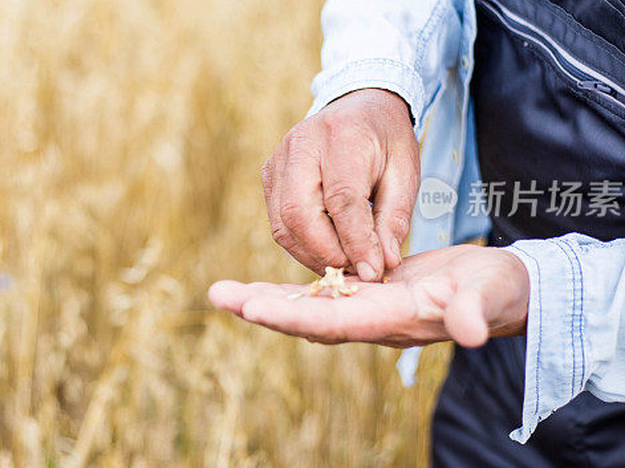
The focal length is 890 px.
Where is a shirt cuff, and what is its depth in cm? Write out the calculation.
Location: (552, 332)
Edges: (526, 440), (555, 239)
Span in pixels = √((555 - 526)² + (440 - 239)²) = 203 px
True span ≈ 12.0 cm
Depth = focal length × true span / span in pixels = 890 × 12.0 / 203 = 52.6 cm
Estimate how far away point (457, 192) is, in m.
0.77
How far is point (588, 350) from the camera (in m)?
0.52
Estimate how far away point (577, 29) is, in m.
0.60
